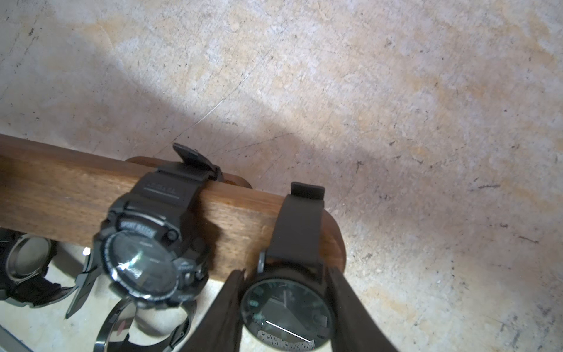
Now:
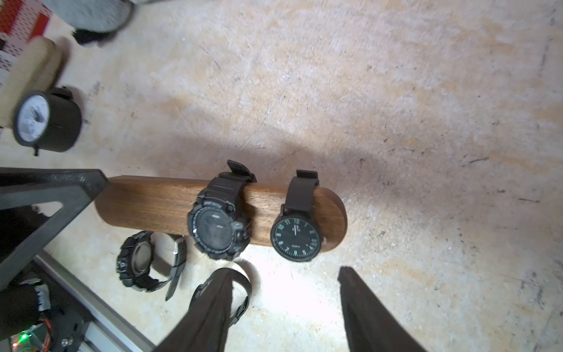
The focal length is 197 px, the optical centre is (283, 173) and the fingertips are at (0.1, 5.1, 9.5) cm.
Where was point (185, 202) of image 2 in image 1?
[86, 198]
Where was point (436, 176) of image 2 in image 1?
[440, 198]
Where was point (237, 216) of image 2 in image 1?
[186, 248]
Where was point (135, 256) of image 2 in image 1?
[14, 254]
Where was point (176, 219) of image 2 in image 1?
[70, 223]
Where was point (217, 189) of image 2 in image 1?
[150, 197]
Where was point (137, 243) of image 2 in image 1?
[19, 235]
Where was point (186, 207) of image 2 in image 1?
[88, 206]
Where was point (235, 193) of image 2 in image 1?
[183, 205]
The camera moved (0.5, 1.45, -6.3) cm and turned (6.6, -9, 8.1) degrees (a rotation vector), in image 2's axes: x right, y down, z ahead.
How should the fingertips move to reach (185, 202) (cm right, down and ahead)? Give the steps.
Same point in image 1: (86, 198)
Lens distortion: small
Without the rotation = (86, 198) rotated by (-6.6, 9, -8.1) degrees = (142, 240)
Shift in x = 142 - 185 = -43 px
Pixels from centre = 142 - 283 = -141 px
Depth = (focal length * move right - pixels from centre * move ahead) / shift = (197 * 0.5 - (-141) * (-6.3)) / (-43) = (98.5 - 888.3) / (-43) = -789.8 / (-43) = 18.4 cm
Right of the camera = (x - centre x) * depth / focal length = (185 - 283) * 18.4 / 197 = -9.2 cm
Down from the camera = (y - centre y) * depth / focal length = (202 - 173) * 18.4 / 197 = 2.7 cm
Offset = (right, down, depth) - fingertips = (-9.2, 2.7, 18.4) - (0.1, 5.1, 9.5) = (-9.3, -2.4, 8.9) cm
Between the fingers? no
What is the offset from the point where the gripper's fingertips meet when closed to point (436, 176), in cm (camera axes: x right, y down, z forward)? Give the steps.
Same point in image 1: (440, 198)
Lens distortion: small
Without the rotation = (440, 198) rotated by (-6.6, 9, -8.1) degrees = (506, 198)
Shift in x = 506 - 436 = 70 px
Pixels from centre = 506 - 283 = 223 px
Depth = (focal length * move right - pixels from centre * move ahead) / shift = (197 * 0.5 - 223 * (-6.3)) / 70 = (98.5 - (-1404.9)) / 70 = 1503.4 / 70 = 21.5 cm
Right of the camera = (x - centre x) * depth / focal length = (436 - 283) * 21.5 / 197 = 16.7 cm
Down from the camera = (y - centre y) * depth / focal length = (176 - 173) * 21.5 / 197 = 0.3 cm
Offset = (right, down, depth) - fingertips = (16.7, 0.3, 21.5) - (0.1, 5.1, 9.5) = (16.6, -4.8, 12.0) cm
Between the fingers? no
